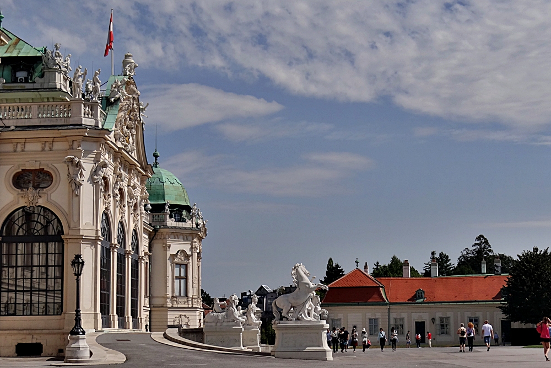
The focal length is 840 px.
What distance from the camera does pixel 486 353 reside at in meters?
32.7

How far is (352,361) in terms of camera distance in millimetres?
27828

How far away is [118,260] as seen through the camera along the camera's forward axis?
40.8 m

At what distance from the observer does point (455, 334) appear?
236 feet

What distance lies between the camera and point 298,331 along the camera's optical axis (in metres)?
28.2

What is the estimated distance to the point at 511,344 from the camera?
200 ft

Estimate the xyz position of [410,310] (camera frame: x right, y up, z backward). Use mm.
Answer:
(11834, -11084, -73875)

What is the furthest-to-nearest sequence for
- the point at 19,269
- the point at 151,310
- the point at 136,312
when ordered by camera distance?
1. the point at 151,310
2. the point at 136,312
3. the point at 19,269

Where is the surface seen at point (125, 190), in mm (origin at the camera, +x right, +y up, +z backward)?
(-7381, -325, -41344)

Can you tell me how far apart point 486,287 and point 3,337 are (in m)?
50.2

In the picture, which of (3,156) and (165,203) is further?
(165,203)

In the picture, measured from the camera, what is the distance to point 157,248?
59.1 metres

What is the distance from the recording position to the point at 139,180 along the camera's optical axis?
147ft

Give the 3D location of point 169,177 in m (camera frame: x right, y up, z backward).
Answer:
(-8.02, 0.50, -63.94)

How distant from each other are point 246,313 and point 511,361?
1626 cm

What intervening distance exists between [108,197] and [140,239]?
26.0 ft

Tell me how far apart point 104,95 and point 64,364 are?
1813 cm

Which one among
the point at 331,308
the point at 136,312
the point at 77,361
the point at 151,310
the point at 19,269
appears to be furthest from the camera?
the point at 331,308

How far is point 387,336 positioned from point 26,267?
4417 cm

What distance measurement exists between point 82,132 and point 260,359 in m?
13.7

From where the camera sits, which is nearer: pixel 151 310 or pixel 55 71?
pixel 55 71

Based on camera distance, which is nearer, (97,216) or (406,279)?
(97,216)

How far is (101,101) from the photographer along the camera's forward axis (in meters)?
39.8
